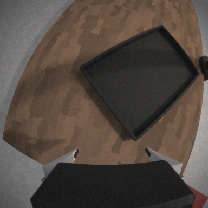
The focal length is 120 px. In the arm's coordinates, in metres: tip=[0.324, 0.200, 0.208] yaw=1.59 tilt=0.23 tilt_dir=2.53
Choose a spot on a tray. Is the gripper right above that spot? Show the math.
Tray: pixel (141, 78)
Spot straight below the gripper: (104, 135)
Error right in the picture ≈ 0.093 m
Error up in the picture ≈ 0.130 m
Picture right, in the arm's axes = (cos(yaw), sin(yaw)) = (cos(1.59), sin(1.59)) = (-0.019, 1.000)
Picture up, in the arm's axes = (-sin(yaw), cos(yaw)) = (-1.000, -0.019)
Move = error right * picture right + error up * picture up = 0.093 * (-0.019, 1.000) + 0.130 * (-1.000, -0.019) = (-0.132, 0.091) m
Target = tip + move = (0.324, 0.200) + (-0.132, 0.091) = (0.192, 0.291) m
Distance to move = sqrt((-0.132)^2 + 0.091^2) = 0.160 m
Lined up (within 0.02 m)? 0.160 >= 0.02, so no
